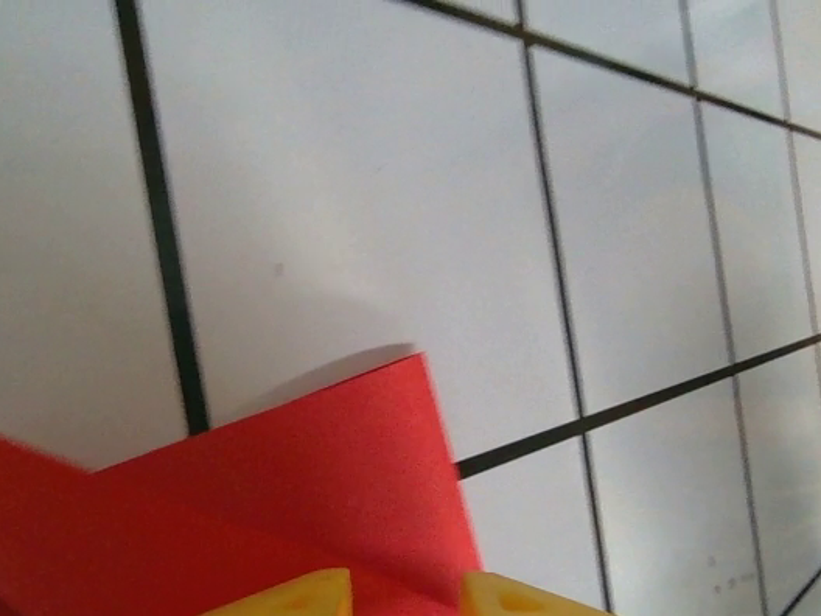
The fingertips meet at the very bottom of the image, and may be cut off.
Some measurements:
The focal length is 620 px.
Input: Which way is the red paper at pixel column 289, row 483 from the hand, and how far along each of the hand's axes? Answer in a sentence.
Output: That's 1.9 centimeters to the left, 1.2 centimeters up and 1.4 centimeters forward.
